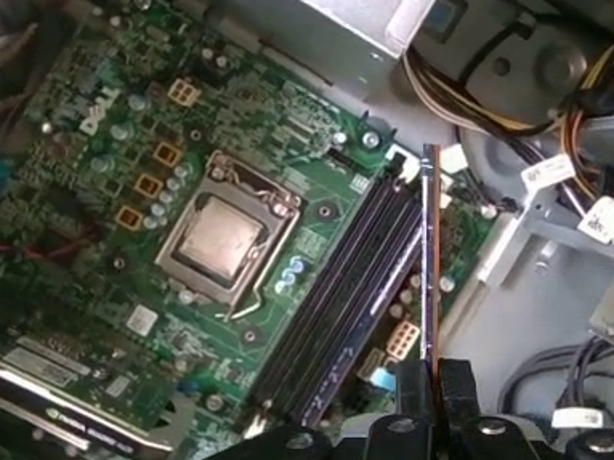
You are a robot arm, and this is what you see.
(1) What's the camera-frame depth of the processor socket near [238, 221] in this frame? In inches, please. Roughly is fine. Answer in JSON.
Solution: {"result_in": 13}
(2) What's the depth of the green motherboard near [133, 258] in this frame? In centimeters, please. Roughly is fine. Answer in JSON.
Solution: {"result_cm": 32}
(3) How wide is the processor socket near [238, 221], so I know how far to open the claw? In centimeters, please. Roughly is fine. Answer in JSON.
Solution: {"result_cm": 5}
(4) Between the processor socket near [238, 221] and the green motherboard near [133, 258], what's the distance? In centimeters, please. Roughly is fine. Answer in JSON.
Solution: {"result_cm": 6}
